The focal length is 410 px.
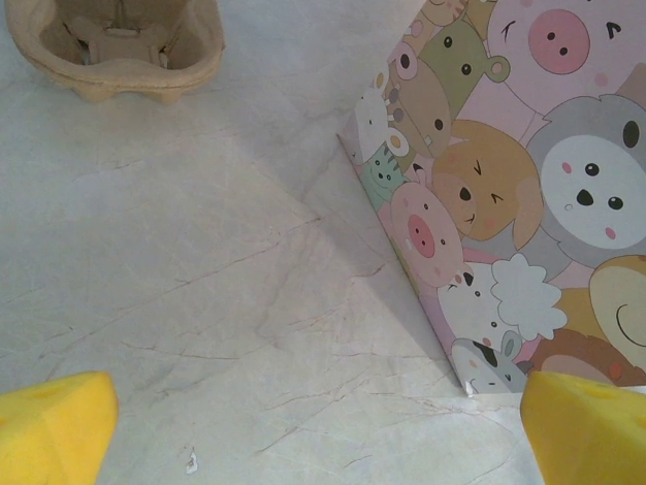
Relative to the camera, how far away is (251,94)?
0.952ft

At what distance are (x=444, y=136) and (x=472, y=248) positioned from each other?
0.203ft

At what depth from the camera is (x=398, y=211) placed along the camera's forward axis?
0.268 metres

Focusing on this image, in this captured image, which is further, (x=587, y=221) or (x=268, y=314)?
(x=268, y=314)

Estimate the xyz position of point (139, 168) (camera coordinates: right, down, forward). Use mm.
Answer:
(-110, -44, 240)

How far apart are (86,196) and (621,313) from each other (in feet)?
0.875

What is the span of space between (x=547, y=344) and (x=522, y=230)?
5.9cm

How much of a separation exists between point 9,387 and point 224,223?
0.434 ft

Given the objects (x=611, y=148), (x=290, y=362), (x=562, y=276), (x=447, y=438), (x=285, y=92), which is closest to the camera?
(x=611, y=148)

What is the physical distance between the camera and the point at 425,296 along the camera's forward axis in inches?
10.69

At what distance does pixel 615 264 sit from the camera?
0.163 m

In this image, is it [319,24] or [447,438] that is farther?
[319,24]

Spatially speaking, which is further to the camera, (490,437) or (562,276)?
(490,437)

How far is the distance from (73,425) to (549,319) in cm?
19.6

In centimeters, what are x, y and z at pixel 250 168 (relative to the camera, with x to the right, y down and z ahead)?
(-4.8, -4.9, 26.9)

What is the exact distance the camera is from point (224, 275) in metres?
0.237

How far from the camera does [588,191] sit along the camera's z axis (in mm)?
162

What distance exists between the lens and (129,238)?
22.4 cm

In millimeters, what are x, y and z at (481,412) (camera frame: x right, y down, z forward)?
(106, 114, 272)

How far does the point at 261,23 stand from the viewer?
0.318 metres

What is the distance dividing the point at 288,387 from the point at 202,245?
96 millimetres

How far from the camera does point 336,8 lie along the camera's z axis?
14.15 inches

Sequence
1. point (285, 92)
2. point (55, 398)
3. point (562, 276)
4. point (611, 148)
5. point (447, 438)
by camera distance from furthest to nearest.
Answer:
point (285, 92) → point (447, 438) → point (562, 276) → point (611, 148) → point (55, 398)
